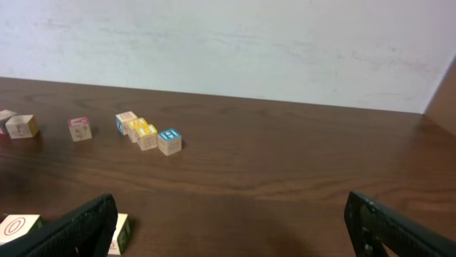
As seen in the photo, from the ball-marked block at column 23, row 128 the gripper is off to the right.
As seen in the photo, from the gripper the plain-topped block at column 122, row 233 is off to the left.
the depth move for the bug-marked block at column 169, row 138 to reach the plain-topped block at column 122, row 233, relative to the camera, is closer
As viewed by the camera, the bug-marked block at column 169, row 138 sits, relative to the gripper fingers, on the left.
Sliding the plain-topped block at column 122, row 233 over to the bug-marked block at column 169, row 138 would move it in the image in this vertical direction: up.
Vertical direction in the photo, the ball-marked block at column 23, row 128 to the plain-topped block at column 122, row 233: down.
